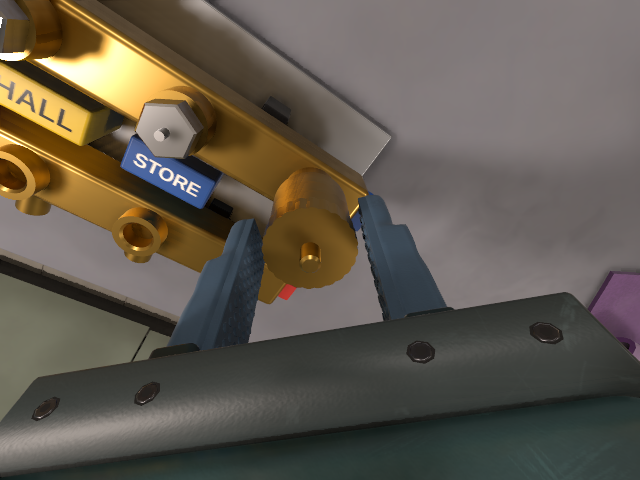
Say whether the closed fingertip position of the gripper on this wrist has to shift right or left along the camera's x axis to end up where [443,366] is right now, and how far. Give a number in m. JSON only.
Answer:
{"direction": "right", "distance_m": 0.025}

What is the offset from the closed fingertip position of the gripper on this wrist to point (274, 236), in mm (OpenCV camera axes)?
(-13, 5, -25)

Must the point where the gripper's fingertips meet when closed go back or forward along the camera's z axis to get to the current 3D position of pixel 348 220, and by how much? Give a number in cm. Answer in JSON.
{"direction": "back", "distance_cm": 2.2}

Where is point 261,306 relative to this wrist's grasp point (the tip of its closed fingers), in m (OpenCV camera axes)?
(-0.050, 0.068, 0.161)

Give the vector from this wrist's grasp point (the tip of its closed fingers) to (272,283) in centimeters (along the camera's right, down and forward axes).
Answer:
(-2.9, 3.7, 8.5)

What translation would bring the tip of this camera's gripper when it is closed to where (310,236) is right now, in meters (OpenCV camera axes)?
(0.001, 0.005, -0.025)

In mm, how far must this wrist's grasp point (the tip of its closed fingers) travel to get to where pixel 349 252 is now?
28

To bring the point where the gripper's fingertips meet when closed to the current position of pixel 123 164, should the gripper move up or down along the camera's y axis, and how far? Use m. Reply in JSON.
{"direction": "up", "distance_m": 0.036}

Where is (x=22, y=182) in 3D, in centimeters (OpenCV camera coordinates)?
(-17.2, -3.3, 19.4)

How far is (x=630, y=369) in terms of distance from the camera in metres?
0.048

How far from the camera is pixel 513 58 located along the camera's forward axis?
8.39 inches

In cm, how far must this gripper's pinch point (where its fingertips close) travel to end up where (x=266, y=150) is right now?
4.8

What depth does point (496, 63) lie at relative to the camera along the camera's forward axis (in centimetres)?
21.4

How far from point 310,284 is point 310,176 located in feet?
0.159

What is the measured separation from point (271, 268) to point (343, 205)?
4.0 centimetres

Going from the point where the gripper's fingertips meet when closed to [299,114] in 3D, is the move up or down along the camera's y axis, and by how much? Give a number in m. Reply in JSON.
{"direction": "up", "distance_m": 0.076}

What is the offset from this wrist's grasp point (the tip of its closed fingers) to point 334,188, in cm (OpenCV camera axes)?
(1.1, -1.7, -0.4)

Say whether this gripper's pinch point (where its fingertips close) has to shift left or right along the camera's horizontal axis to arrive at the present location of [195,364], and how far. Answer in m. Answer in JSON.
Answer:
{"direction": "left", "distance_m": 0.020}

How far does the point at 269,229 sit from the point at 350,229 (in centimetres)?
3.0

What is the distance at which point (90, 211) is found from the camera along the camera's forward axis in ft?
0.674
